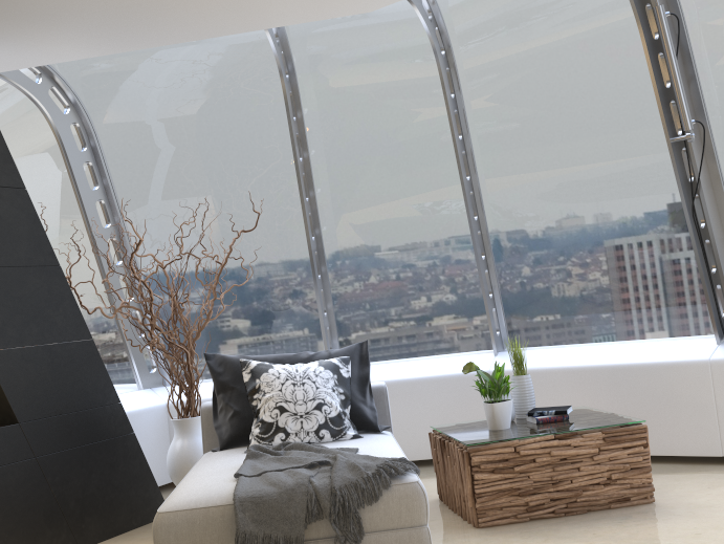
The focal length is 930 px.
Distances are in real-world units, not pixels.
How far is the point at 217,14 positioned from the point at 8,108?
1975mm

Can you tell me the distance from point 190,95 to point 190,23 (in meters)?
1.49

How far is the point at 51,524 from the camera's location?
504 centimetres

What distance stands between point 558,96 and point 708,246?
1.36m

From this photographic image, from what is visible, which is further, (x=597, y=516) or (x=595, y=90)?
(x=595, y=90)

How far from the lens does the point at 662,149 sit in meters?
5.87

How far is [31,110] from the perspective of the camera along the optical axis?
649 centimetres

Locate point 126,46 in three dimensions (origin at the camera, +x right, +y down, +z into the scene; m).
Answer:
(-1.43, -1.37, 5.60)

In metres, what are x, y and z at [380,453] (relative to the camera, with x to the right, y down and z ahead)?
(0.09, 0.89, 4.58)

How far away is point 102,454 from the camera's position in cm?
543

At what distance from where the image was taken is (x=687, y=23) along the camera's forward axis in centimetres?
553

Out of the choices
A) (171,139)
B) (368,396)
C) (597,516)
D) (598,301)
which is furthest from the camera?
(171,139)

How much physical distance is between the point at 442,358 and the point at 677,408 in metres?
1.79

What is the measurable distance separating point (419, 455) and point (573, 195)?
83.1 inches

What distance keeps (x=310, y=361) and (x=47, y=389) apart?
149cm

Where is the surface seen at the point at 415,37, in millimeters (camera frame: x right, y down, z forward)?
(372, -1634, 6430)

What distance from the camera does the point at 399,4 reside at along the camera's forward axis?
6.20 metres

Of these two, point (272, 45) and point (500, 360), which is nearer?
point (272, 45)

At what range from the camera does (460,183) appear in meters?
6.78

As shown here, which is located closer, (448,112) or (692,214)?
(692,214)

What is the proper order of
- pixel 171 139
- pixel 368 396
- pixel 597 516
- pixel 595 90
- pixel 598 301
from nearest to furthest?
pixel 597 516 < pixel 368 396 < pixel 595 90 < pixel 598 301 < pixel 171 139

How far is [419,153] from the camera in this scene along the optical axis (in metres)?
6.75

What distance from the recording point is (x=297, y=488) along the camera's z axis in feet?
12.7
